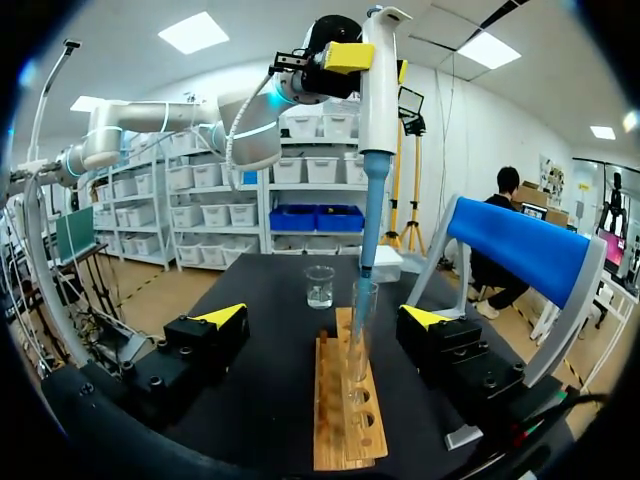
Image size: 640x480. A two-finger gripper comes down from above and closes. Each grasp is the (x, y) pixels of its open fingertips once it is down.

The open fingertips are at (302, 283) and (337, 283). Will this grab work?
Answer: Yes

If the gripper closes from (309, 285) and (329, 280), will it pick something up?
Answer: No

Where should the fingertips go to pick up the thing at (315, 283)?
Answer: [[300, 283], [338, 283]]

